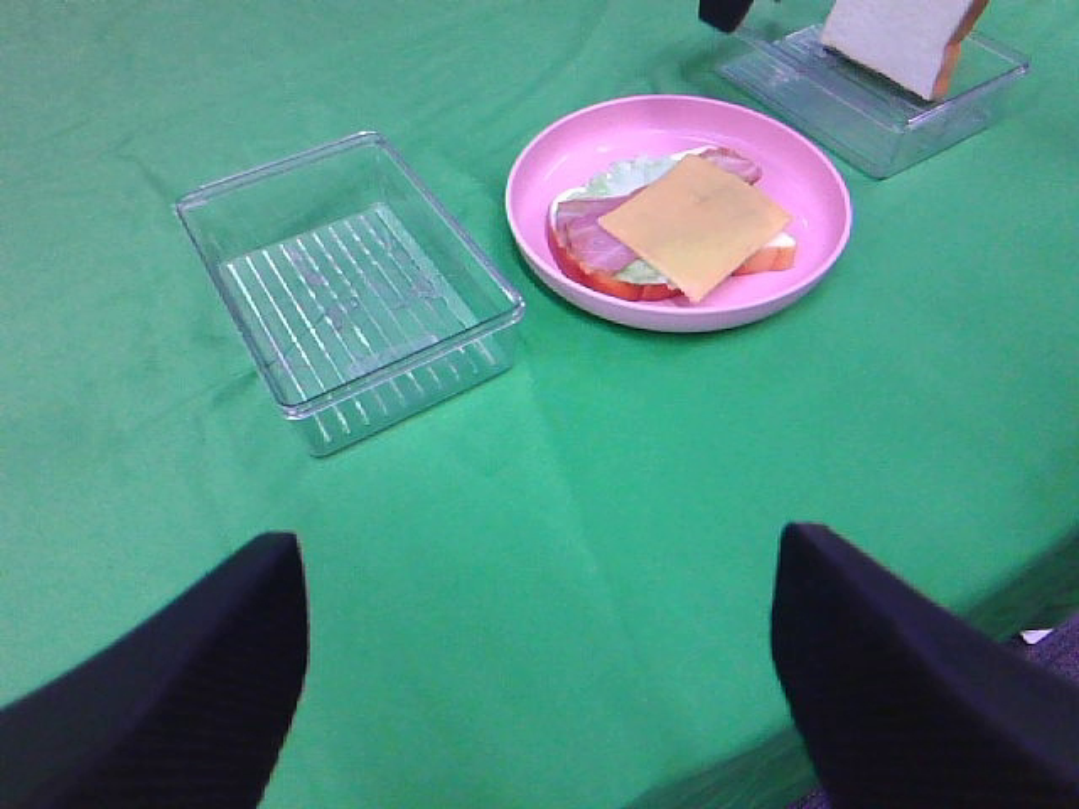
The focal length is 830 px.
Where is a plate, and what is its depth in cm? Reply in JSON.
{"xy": [604, 133], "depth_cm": 58.0}
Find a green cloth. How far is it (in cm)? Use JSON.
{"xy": [542, 560], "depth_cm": 39.2}
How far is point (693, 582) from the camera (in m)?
0.384
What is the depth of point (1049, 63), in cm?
66.5
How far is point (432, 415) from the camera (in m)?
0.449
